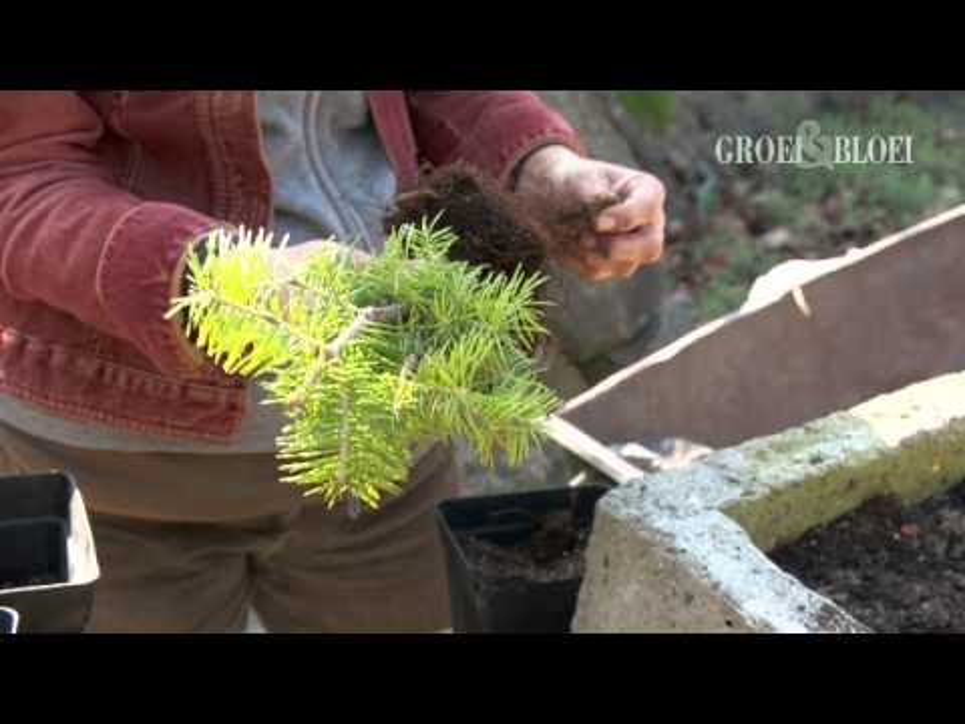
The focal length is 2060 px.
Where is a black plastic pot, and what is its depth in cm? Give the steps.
Pixel: (509, 592)
Endpoints: (487, 632), (531, 491)
Apparent size = sqrt((531 - 487)^2 + (632 - 491)^2) = 148 px
Real size ≈ 11.2 cm
Distance = focal length * real size / apparent size = 2060 * 11.2 / 148 = 155.9 cm
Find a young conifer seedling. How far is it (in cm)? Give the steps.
Pixel: (374, 354)
Endpoints: (173, 306), (555, 399)
Apparent size = sqrt((555 - 173)^2 + (399 - 306)^2) = 393 px
Real size ≈ 25.8 cm
Distance = focal length * real size / apparent size = 2060 * 25.8 / 393 = 135.2 cm
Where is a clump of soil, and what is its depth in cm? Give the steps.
Pixel: (475, 218)
Endpoints: (405, 192), (545, 254)
Apparent size = sqrt((545 - 405)^2 + (254 - 192)^2) = 153 px
Real size ≈ 11.8 cm
Distance = focal length * real size / apparent size = 2060 * 11.8 / 153 = 158.9 cm
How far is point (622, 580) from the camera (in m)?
1.50
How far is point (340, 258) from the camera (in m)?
1.42
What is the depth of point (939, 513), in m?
1.64
